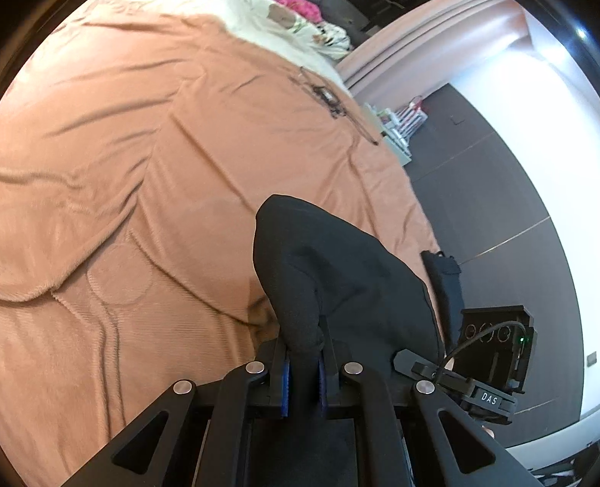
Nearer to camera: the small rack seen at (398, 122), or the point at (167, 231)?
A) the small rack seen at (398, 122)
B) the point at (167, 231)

B) the point at (167, 231)

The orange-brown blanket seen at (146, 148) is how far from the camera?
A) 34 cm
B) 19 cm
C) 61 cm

B) 19 cm

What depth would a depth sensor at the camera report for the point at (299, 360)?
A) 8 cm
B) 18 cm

A) 8 cm

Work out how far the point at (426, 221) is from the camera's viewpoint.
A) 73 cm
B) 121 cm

A) 73 cm

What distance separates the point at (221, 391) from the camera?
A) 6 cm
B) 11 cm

A) 6 cm

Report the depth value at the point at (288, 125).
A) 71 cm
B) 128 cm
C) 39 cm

C) 39 cm

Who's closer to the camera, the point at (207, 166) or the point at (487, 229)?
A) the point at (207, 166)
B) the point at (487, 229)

A) the point at (207, 166)

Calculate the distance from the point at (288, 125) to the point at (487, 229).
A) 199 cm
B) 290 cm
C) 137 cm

C) 137 cm

